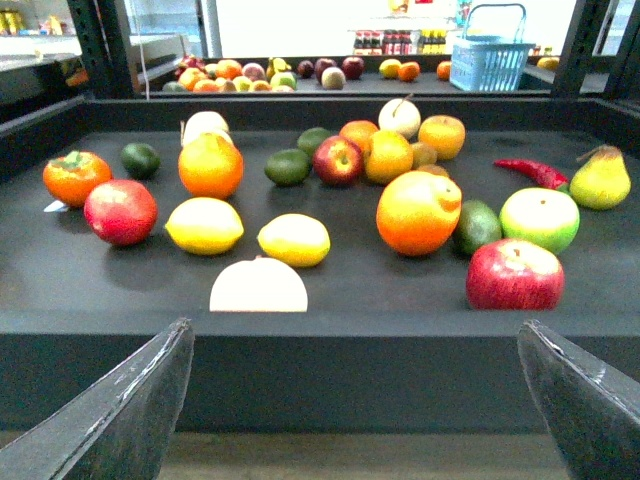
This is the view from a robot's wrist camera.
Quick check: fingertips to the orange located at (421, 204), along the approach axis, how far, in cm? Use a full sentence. The remaining forward travel before the fingers are even with the orange located at (421, 204) is 32.3 cm.
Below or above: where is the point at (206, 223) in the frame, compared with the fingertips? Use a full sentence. In the frame, the point at (206, 223) is above the fingertips.
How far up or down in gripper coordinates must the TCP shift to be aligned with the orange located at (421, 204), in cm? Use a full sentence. The gripper's vertical error to the orange located at (421, 204), expressed in its own frame, is 11.0 cm down.
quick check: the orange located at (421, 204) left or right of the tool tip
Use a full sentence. With respect to the fingers, the orange located at (421, 204) is located on the right.
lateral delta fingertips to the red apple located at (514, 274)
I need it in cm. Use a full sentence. Seen from the wrist camera, the red apple located at (514, 274) is offset from the fingertips by 15.4 cm right.
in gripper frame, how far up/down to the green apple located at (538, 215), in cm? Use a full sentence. The up/down offset of the green apple located at (538, 215) from the tool axis, in the tool frame, is 12.6 cm down.
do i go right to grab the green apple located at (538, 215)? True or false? true
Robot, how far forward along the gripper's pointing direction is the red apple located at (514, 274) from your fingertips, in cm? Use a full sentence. Looking down the gripper's axis, the fingertips are behind the red apple located at (514, 274) by 19.9 cm.
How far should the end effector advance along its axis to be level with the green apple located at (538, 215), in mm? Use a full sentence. Along the gripper's pointing direction, the green apple located at (538, 215) lies ahead of the fingertips by 331 mm.
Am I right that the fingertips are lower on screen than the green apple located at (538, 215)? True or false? True.
